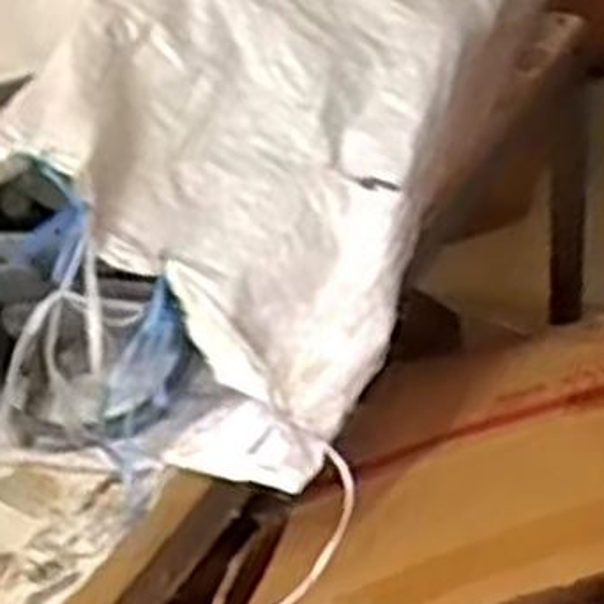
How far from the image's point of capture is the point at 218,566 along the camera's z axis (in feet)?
3.942

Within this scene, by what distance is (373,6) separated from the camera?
0.844 meters

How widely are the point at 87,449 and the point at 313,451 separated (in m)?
0.149

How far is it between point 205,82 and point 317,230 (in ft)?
0.391

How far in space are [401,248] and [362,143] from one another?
7.5 cm

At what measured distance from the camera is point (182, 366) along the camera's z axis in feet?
2.471

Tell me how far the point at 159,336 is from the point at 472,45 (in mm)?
289

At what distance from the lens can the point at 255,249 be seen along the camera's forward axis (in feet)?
2.321

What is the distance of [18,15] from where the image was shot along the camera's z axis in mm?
879

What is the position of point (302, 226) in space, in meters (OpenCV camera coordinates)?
(0.000, -0.043, 0.729)

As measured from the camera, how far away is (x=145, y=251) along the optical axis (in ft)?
2.271

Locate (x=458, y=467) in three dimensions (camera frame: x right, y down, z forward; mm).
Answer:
(93, 99, 762)

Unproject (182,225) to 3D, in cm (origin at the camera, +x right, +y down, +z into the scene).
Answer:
(-6.7, -4.3, 71.0)

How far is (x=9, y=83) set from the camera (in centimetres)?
82.5

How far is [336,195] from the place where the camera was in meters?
0.751

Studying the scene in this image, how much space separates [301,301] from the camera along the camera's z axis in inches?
28.07
